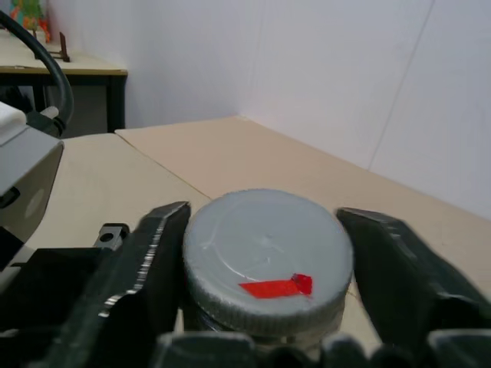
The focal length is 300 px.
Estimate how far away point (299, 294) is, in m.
0.066
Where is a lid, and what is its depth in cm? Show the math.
Position in the image: (268, 248)
Opposite edges: (183, 243), (349, 285)
Apparent size = sqrt((349 - 183)^2 + (285 - 243)^2) = 171 px
Real size ≈ 4.1 cm
Distance = focal length * real size / apparent size = 300 * 4.1 / 171 = 7.2 cm
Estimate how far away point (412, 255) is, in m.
0.065
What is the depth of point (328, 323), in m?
0.067
